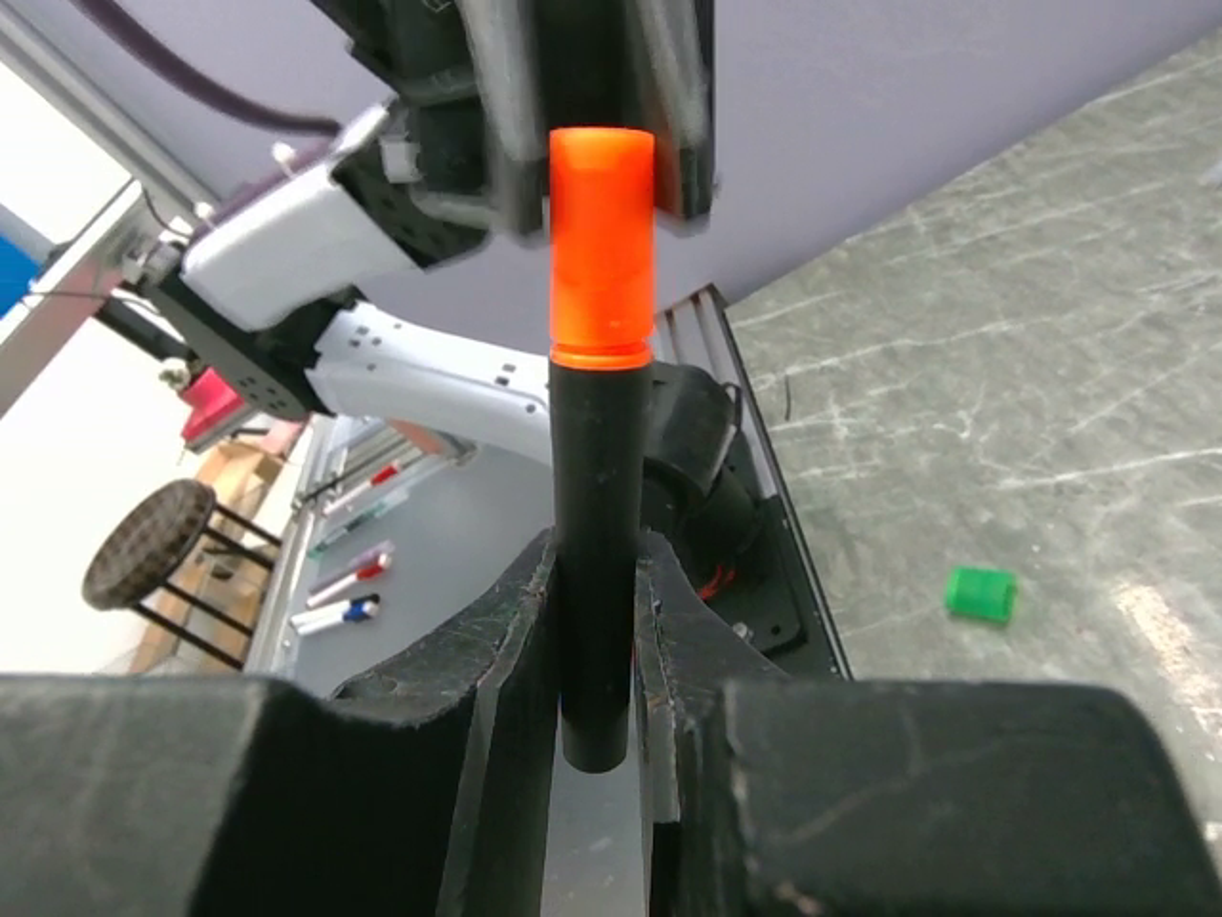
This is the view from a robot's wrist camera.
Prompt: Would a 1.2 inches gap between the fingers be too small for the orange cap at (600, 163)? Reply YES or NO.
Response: NO

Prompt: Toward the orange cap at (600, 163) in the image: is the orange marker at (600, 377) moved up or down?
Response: up

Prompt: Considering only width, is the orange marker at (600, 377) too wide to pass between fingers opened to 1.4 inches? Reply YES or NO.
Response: NO

